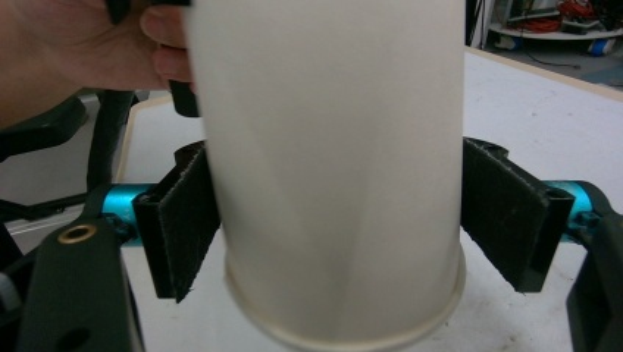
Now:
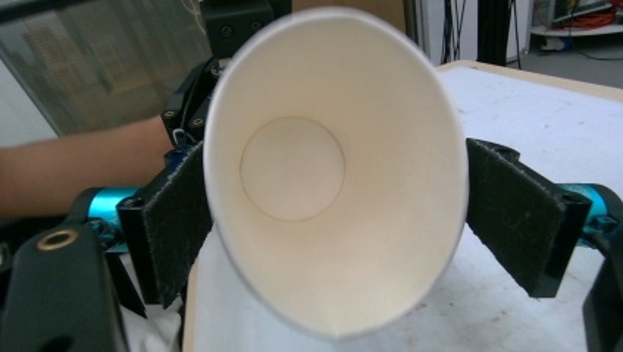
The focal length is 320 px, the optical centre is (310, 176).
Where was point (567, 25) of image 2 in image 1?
[520, 26]
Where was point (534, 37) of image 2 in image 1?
[490, 33]
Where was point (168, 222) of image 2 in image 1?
on the gripper
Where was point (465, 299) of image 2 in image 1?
[463, 318]
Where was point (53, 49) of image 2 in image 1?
out of view
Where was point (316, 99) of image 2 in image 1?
out of view
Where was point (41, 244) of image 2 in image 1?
on the gripper
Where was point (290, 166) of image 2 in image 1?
[254, 121]
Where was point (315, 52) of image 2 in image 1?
out of view
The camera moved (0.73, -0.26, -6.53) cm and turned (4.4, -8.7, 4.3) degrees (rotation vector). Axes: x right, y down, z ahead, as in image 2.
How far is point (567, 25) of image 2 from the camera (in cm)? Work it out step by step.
Match in image 1: (520, 26)
Lens distortion: small
Corrected for the turn = (520, 26) rotated by (-4.4, 8.7, -4.3) degrees = (575, 21)
Shift in x = 575 − 567 = 8 px, too small to triangulate
Depth by eye ≈ 233.0 cm
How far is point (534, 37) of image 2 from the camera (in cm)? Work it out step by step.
Match in image 1: (490, 33)
Lens distortion: small
Corrected for the turn = (490, 33) rotated by (-4.4, 8.7, -4.3) degrees = (541, 33)
Shift in x = 541 − 534 = 7 px, too small to triangulate
Depth by eye ≈ 244.8 cm
